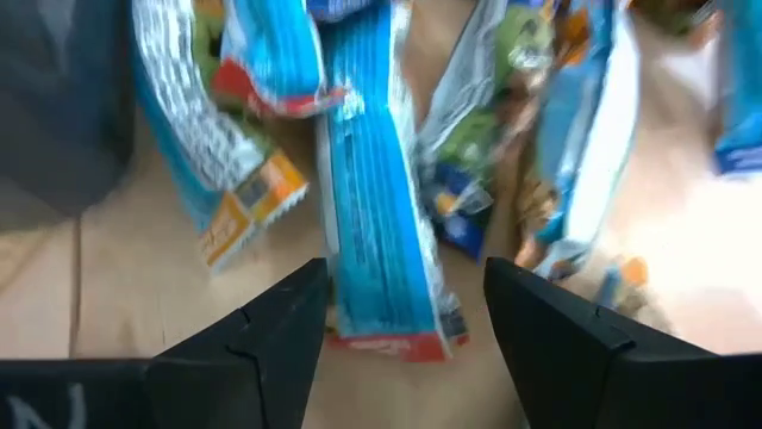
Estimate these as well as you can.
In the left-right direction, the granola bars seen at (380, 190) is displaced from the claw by 0.4 inches left.
